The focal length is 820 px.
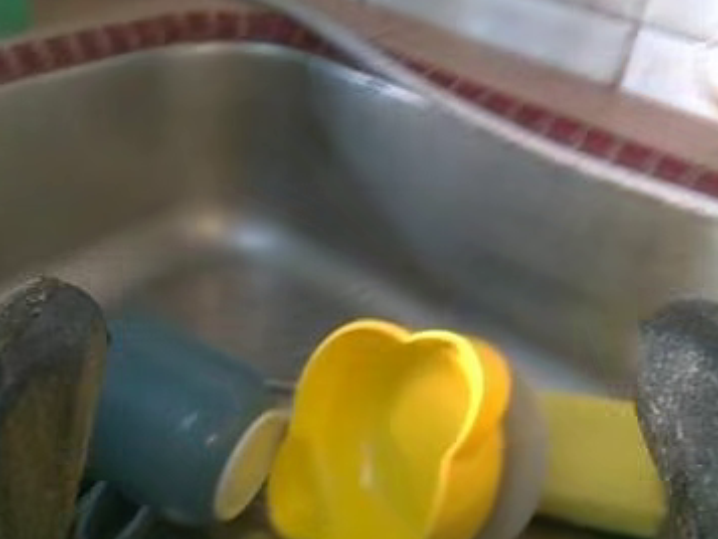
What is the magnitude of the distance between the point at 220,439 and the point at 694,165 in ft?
0.835

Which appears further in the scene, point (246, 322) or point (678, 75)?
point (246, 322)

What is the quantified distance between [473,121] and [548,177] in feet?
0.159

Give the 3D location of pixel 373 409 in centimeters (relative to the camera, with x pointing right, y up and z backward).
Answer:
(0.6, -6.6, -37.8)

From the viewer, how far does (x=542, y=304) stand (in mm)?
439

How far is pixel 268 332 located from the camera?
497 mm

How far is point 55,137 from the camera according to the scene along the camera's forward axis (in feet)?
1.477

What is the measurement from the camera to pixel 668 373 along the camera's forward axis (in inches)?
3.72

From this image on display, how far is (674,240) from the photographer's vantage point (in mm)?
377

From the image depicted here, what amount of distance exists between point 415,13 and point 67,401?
493mm

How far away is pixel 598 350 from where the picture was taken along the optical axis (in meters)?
0.427

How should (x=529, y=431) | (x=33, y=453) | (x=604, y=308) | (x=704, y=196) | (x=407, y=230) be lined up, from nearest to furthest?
(x=33, y=453)
(x=529, y=431)
(x=704, y=196)
(x=604, y=308)
(x=407, y=230)

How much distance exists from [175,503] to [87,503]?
4.8 centimetres

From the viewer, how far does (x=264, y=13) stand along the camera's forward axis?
511 millimetres

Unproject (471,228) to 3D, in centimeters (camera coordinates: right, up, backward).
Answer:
(6.2, 2.3, -45.1)

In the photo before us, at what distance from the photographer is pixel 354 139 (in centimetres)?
48.3

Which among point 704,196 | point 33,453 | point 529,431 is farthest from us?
point 704,196

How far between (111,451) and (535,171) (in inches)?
9.63

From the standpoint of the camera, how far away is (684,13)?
17.06 inches

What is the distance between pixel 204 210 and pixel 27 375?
1.536 ft

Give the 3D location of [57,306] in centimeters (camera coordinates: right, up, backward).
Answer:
(-3.4, -0.4, -8.8)

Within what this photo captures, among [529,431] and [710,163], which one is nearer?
[529,431]
